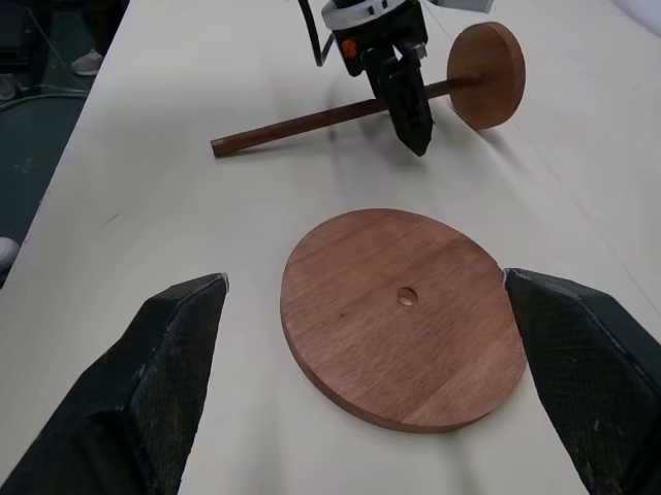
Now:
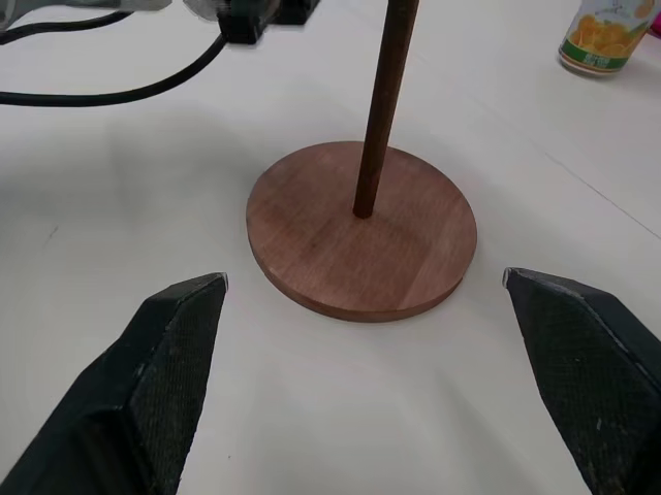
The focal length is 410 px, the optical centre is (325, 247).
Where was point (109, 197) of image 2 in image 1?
[175, 199]
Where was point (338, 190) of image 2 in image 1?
[390, 265]
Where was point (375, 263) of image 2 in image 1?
[398, 359]
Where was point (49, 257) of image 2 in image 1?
[99, 238]
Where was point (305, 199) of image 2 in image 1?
[353, 264]
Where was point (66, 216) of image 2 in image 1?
[131, 204]
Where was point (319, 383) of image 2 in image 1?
[287, 469]
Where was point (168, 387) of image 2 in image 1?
on the gripper
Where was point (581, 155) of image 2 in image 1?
out of view
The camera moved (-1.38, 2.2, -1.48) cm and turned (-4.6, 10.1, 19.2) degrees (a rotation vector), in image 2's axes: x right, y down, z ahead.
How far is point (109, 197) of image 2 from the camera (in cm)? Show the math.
Match in image 1: (175, 199)
Lens distortion: small
Corrected for the turn = (175, 199) rotated by (4.6, -10.1, -19.2) degrees = (72, 230)
Parallax in x = 72 − 109 = -37 px
Pixels from centre = 72 − 325 = -253 px
Depth = (focal length × move right − pixels from centre × move ahead) / parallax = (410 × (-1.38) − (-253) × (-1.48)) / (-37) = (-565.8 − 374.44) / (-37) = -940.24 / (-37) = 25.4 cm
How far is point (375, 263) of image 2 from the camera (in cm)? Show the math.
Match in image 1: (398, 359)
Lens distortion: small
Corrected for the turn = (398, 359) rotated by (4.6, -10.1, -19.2) degrees = (352, 306)
Parallax in y = 306 − 263 = 43 px
Pixels from centre = 306 − 247 = 59 px
Depth = (focal length × move down − pixels from centre × move ahead) / parallax = (410 × 2.2 − 59 × (-1.48)) / 43 = (902 − (-87.32)) / 43 = 989.32 / 43 = 23.0 cm
